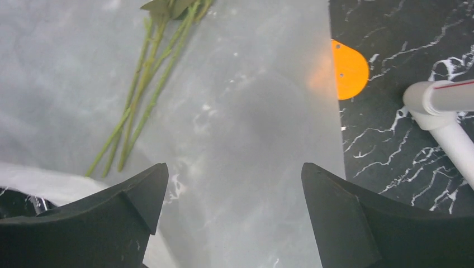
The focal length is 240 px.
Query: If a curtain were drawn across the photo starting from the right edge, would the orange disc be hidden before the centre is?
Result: yes
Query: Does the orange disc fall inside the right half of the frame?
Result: yes
